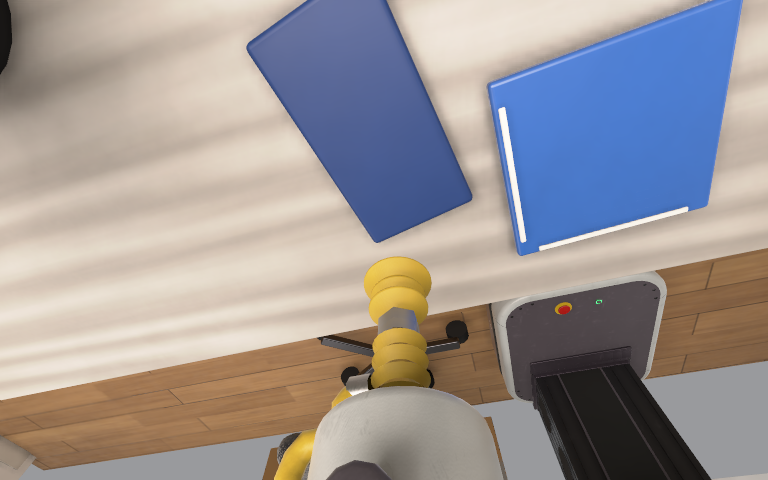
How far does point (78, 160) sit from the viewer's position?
229 mm

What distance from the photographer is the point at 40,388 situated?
14.61 inches

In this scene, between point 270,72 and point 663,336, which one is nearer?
point 270,72

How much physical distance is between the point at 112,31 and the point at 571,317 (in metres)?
1.142

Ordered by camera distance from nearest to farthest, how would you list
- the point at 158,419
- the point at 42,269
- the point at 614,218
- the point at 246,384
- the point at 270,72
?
the point at 270,72 → the point at 614,218 → the point at 42,269 → the point at 246,384 → the point at 158,419

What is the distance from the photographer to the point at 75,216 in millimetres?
253

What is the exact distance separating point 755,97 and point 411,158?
21.0 cm

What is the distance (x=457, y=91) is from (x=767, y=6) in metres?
0.165

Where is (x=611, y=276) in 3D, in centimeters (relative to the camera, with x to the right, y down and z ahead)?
(18.8, 3.0, 27.8)

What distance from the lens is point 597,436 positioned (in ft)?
3.117

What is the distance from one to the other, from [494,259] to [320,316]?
0.527 feet

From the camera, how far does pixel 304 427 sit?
1.822m

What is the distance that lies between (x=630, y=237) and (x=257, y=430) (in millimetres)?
2096

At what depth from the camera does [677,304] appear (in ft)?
4.299

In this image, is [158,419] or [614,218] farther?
[158,419]

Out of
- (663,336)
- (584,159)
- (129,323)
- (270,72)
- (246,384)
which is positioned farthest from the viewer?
(246,384)

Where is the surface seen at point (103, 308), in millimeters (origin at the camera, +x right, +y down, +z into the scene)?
(-254, 62, 304)

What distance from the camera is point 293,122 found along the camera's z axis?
0.701 feet

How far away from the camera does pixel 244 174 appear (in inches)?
9.17

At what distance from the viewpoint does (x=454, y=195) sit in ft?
0.758

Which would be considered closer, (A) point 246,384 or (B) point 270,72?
(B) point 270,72

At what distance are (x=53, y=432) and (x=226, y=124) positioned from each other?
2673 mm

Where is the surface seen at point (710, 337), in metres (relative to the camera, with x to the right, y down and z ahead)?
(1.369, 0.409, 1.408)
